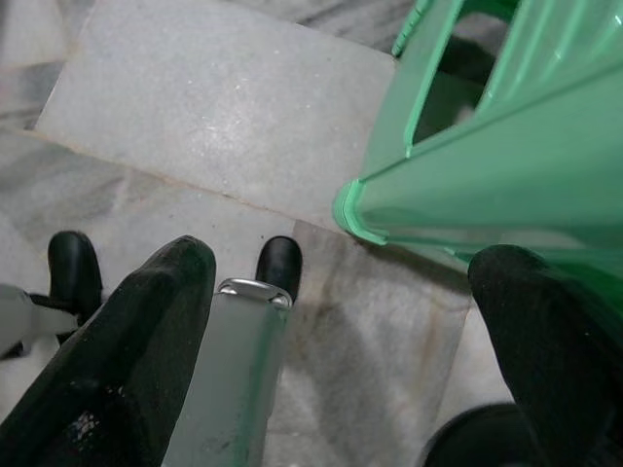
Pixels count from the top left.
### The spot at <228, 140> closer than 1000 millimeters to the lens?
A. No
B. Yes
B

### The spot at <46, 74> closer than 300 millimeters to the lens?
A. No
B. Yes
A

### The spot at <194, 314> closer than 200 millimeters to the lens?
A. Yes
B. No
A

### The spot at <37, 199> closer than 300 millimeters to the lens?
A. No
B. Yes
A

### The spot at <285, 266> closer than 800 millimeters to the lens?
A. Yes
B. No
A

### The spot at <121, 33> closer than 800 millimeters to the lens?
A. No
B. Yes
B

